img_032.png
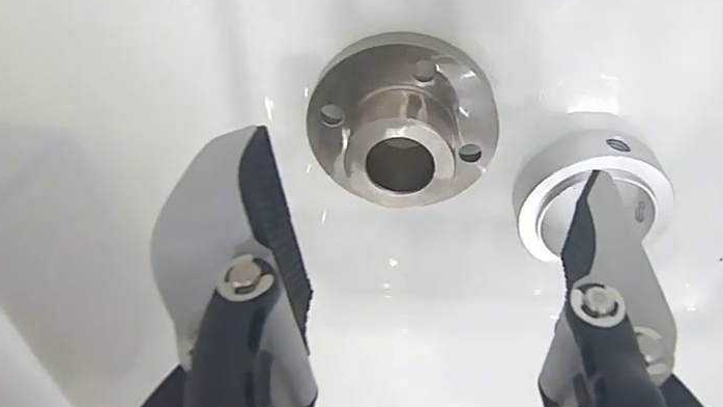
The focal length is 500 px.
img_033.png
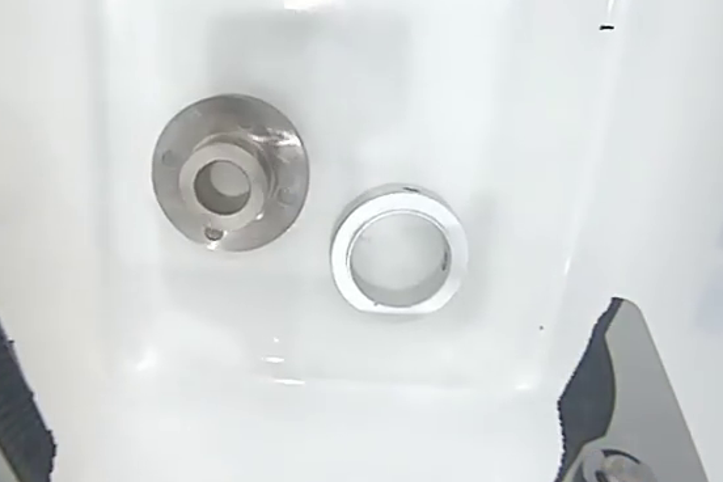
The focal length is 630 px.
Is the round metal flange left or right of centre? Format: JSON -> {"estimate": "left"}
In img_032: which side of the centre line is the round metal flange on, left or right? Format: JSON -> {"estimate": "right"}
